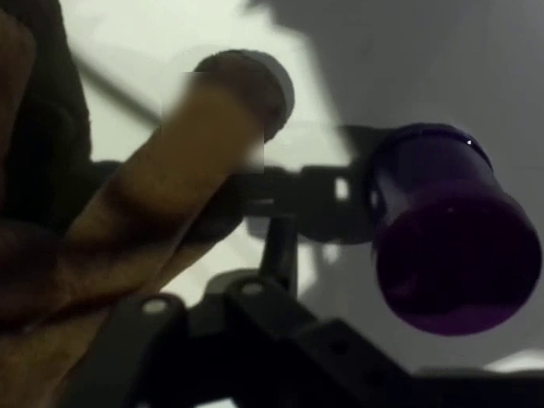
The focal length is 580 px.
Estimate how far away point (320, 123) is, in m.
0.199
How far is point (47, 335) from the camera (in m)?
0.148
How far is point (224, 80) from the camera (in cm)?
17.2
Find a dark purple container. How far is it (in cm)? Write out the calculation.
Position in the image: (454, 245)
Endpoints: (374, 238), (526, 217)
Span in the image = √((526 − 374)² + (238 − 217)²) = 153 px
Physical span ≈ 4.0 cm
Distance from the camera = focal length × physical span / span in the image = 580 × 4.0 / 153 = 15.2 cm
